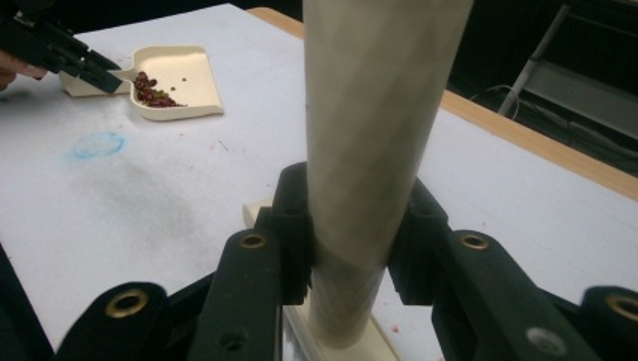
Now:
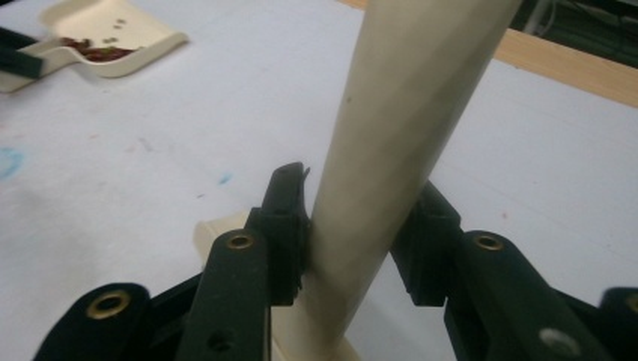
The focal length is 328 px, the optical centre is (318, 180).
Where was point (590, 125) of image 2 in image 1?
[540, 177]
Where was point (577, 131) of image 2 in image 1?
[532, 179]
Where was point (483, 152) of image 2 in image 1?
[469, 184]
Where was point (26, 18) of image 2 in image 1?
[123, 48]
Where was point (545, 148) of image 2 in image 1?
[511, 187]
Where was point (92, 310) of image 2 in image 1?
on the gripper
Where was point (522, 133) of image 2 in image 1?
[496, 175]
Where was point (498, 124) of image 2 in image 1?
[480, 168]
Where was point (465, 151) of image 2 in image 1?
[457, 182]
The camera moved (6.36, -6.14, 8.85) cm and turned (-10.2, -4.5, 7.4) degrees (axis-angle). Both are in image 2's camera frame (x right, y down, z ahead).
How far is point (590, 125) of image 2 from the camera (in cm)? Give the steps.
In image 1: (540, 177)
Lens distortion: small
With the camera's turn undone = (540, 177) rotated by (10.2, 4.5, -7.4) degrees = (580, 83)
Shift in y = 83 − 125 = -42 px
Pixels from centre = 83 − 180 = -97 px
Depth = (focal length × move down − pixels from centre × move ahead) / shift = (328 × (-6.14) − (-97) × 8.85) / (-42) = (-2013.92 − (-858.45)) / (-42) = -1155.47 / (-42) = 27.5 cm
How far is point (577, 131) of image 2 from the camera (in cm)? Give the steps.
In image 1: (532, 179)
Lens distortion: small
With the camera's turn undone = (532, 179) rotated by (10.2, 4.5, -7.4) degrees = (571, 86)
Shift in y = 86 − 131 = -45 px
Pixels from centre = 86 − 180 = -94 px
Depth = (focal length × move down − pixels from centre × move ahead) / shift = (328 × (-6.14) − (-94) × 8.85) / (-45) = (-2013.92 − (-831.9)) / (-45) = -1182.02 / (-45) = 26.3 cm
